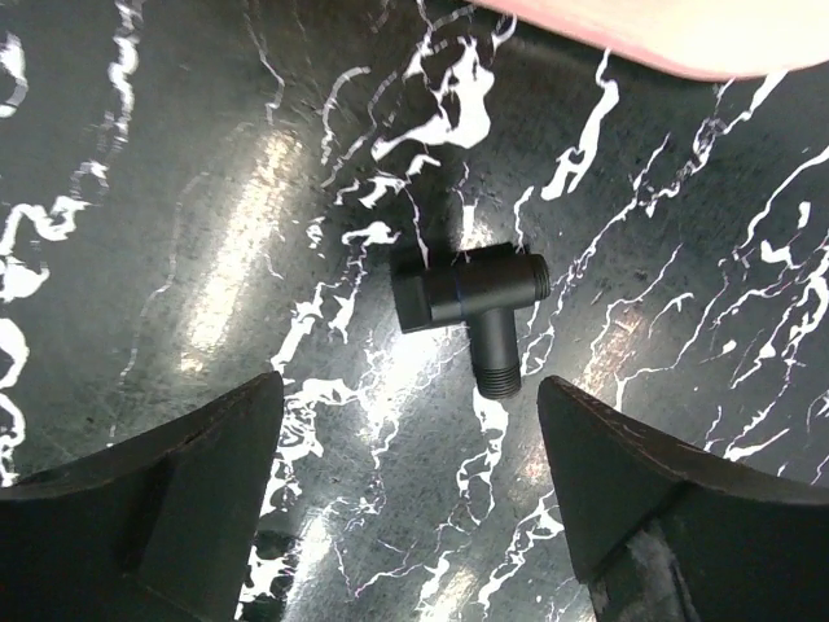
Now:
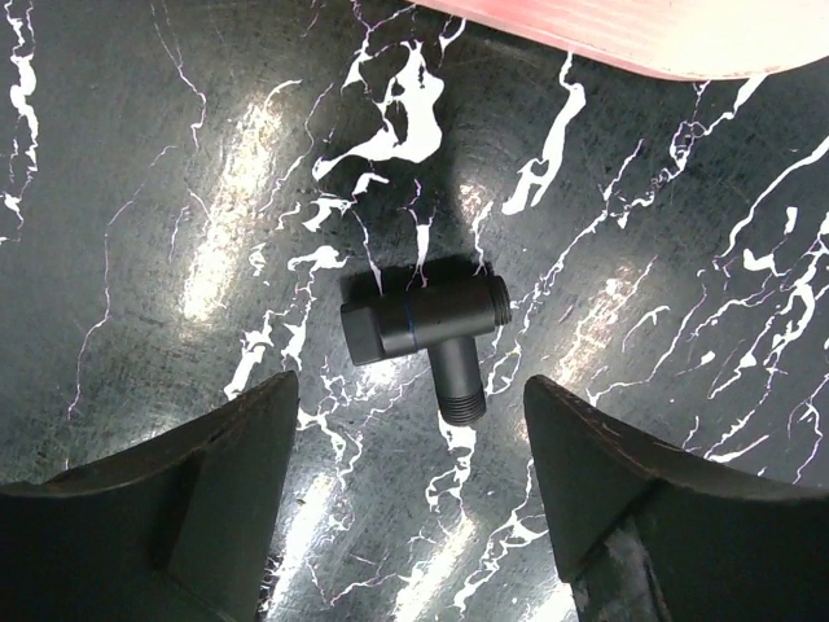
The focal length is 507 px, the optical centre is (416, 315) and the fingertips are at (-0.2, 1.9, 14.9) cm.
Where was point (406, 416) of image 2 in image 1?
[442, 394]
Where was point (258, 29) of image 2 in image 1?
[334, 22]
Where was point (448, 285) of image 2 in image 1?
[492, 260]
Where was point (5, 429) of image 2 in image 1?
[59, 393]
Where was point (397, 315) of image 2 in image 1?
[446, 281]
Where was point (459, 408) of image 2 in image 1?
[497, 380]
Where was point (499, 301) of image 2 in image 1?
[540, 274]
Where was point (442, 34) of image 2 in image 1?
[494, 32]
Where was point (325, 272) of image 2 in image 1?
[377, 247]
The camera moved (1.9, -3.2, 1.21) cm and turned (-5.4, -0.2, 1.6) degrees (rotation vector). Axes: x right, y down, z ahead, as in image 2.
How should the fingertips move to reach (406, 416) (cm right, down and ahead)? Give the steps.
Match in image 1: (442, 394)
Lens distortion: small
With the camera's turn undone = (442, 394) rotated by (5.4, 0.2, -1.6) degrees = (445, 345)
Disparity in y = 345 - 416 = -71 px
Pixels from centre = 345 - 315 = 30 px
Depth = (focal length * move down - pixels from centre * move ahead) / disparity = (507 * (-3.2) - 30 * 1.21) / (-71) = (-1622.4 - 36.3) / (-71) = -1658.7 / (-71) = 23.4 cm
Right of the camera = (x - centre x) * depth / focal length = (406 - 416) * 23.4 / 507 = -0.5 cm
Down from the camera = (y - centre y) * depth / focal length = (416 - 315) * 23.4 / 507 = 4.7 cm
From the fingertips = (right, down, depth) - fingertips = (-0.5, 4.7, 23.4) - (-0.2, 1.9, 14.9) = (-0.3, 2.8, 8.5) cm
Between the fingers? no
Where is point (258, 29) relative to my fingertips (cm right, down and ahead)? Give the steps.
Match in image 1: (334, 22)
Lens distortion: small
With the camera's turn undone = (334, 22) rotated by (5.4, 0.2, -1.6) degrees = (321, -43)
Disparity in y = -43 - 29 = -72 px
Pixels from centre = -43 - 315 = -358 px
Depth = (focal length * move down - pixels from centre * move ahead) / disparity = (507 * (-3.2) - (-358) * 1.21) / (-72) = (-1622.4 - (-433.18)) / (-72) = -1189.22 / (-72) = 16.5 cm
Right of the camera ~ -5.2 cm
Down from the camera ~ -9.5 cm
From the fingertips = (right, down, depth) - fingertips = (-5.2, -9.5, 16.5) - (-0.2, 1.9, 14.9) = (-5.0, -11.4, 1.6) cm
Between the fingers? no
